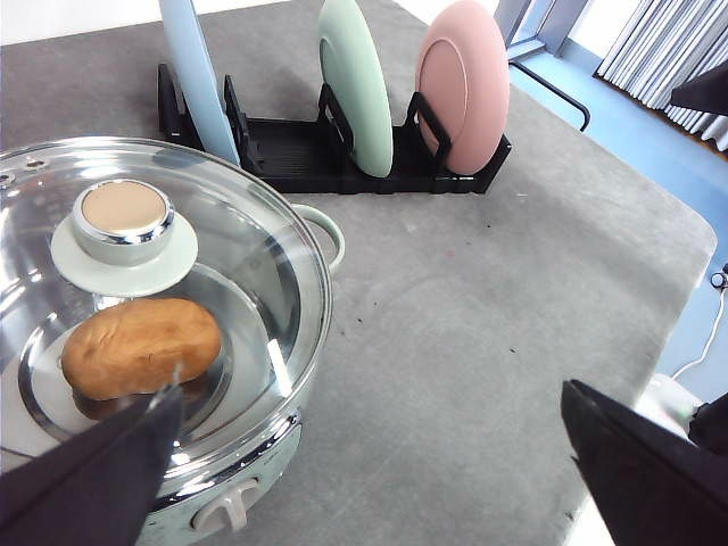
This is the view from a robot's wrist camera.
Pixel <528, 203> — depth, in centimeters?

74.2 centimeters.

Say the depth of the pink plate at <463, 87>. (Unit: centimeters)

58.6 centimeters.

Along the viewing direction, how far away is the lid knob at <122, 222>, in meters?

0.260 meters.

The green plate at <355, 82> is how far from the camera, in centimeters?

51.9 centimeters.

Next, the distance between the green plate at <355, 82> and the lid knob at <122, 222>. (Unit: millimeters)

325 millimeters.

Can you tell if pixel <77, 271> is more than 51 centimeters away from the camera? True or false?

False.

